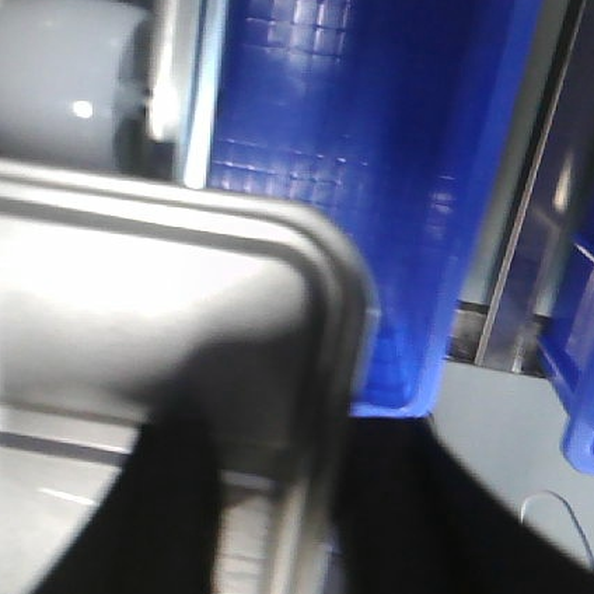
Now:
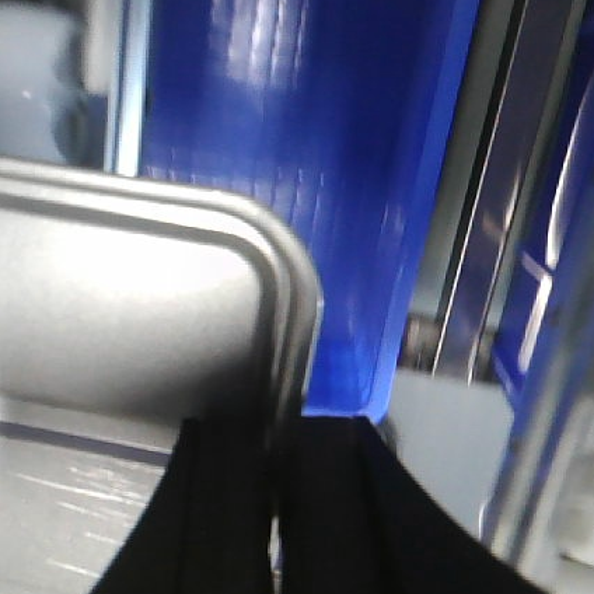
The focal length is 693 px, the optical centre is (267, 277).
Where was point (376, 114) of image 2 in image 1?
[423, 96]
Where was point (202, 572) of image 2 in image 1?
on the gripper
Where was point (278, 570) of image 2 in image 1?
on the gripper
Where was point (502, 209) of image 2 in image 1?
[554, 195]
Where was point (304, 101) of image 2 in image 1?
[348, 83]
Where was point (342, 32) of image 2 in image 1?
[388, 10]
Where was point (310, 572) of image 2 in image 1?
on the gripper
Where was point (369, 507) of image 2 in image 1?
on the gripper
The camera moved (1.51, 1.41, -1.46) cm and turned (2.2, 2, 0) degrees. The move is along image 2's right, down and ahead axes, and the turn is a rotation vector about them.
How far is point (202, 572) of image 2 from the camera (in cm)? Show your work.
In image 1: it moves with the camera, so can't triangulate
Depth ≈ 7.8 cm
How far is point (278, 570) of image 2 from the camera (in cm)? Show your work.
In image 1: it moves with the camera, so can't triangulate
Depth ≈ 8.2 cm
